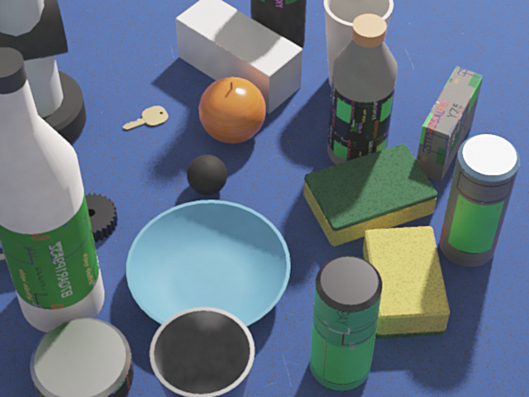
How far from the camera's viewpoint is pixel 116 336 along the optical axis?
93.8cm

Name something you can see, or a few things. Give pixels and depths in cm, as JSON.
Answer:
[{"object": "sponge", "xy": [369, 193], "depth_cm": 104.2}, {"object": "bottle", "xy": [43, 211], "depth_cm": 84.5}]

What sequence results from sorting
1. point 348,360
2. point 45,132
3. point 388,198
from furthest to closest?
point 388,198 > point 348,360 > point 45,132

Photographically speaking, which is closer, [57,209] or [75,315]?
[57,209]

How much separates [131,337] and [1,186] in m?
0.215

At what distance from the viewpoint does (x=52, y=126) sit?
42.87 inches

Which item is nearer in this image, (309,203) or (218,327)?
(218,327)

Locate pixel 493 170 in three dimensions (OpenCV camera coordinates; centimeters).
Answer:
(19.4, -2.3, 92.5)

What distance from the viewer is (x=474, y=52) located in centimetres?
120.6

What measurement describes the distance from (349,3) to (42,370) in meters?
0.488

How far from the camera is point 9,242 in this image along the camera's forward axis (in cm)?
88.3

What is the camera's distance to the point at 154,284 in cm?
100.2

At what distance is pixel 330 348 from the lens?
2.923ft

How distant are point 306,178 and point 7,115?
0.350m

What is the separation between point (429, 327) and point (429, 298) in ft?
0.088

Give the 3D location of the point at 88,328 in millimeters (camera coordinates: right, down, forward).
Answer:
(-151, 112, 943)

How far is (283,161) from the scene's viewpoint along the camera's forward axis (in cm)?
110.7

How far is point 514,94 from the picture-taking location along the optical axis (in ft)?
3.825
